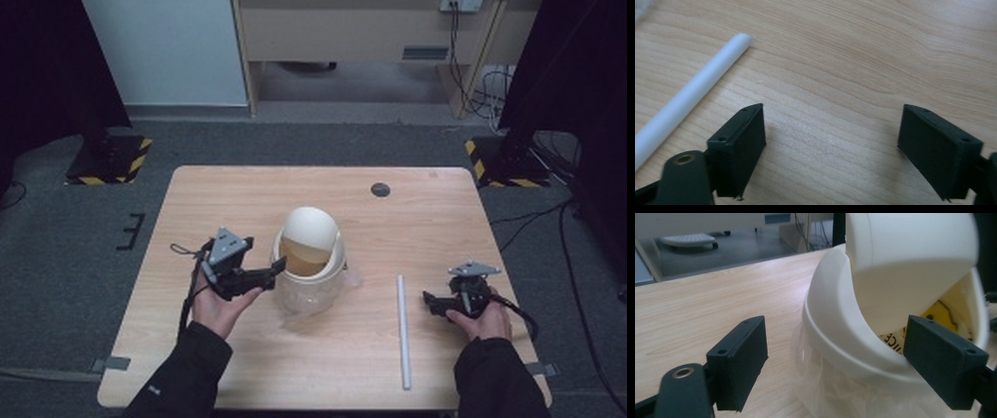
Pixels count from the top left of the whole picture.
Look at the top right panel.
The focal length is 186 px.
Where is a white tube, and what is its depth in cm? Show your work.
Location: (690, 93)
Endpoints: (679, 91), (695, 105)
Size in the image = √((695 − 679)² + (105 − 91)²) = 21 px
True size ≈ 1.2 cm
Depth = focal length × true size ÷ size in the image = 186 × 1.2 ÷ 21 = 10.6 cm
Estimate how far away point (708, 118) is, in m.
0.111
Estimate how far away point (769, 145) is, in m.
0.104
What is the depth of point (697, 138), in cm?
10.5
